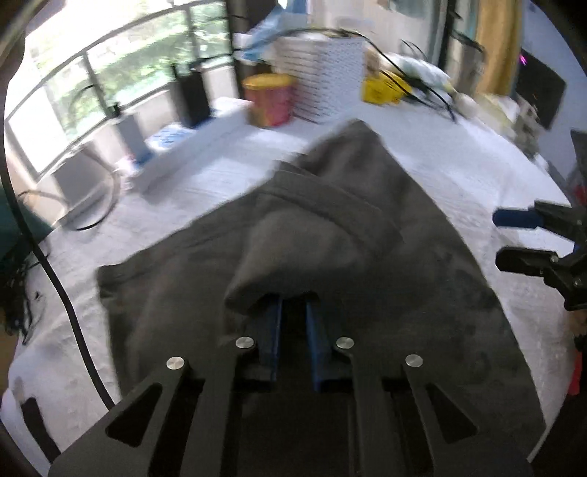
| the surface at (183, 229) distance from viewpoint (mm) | 165 |
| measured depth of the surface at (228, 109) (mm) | 240 |
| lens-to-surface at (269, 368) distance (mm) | 67 |
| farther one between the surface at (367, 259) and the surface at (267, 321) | surface at (367, 259) |
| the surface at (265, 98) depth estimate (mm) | 220 |
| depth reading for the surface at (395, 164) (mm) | 168 |
